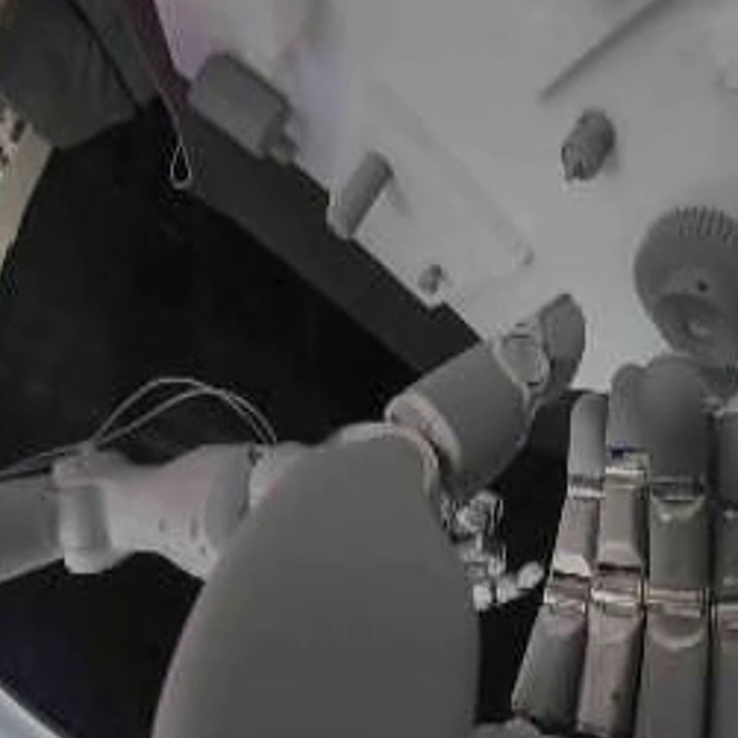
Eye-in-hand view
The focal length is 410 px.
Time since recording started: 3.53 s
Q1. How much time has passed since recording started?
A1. 3.53 s have passed since recording started.

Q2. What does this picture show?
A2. A robot hand with jointed grey fingers reaches toward a pale table holding a few small objects, with a robot arm and a dark floor also in view.

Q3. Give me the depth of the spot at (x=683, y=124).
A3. The depth is 8.8 centimetres.

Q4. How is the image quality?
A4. The image is dim, blurry and almost colourless.

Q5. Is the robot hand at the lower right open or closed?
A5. Open, with fingers extended

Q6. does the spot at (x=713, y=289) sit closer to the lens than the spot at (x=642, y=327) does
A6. Yep

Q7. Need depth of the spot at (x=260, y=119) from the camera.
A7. The camera is 23.6 centimetres from the spot at (x=260, y=119).

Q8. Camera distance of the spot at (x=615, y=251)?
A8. Close to 15.0 centimetres.

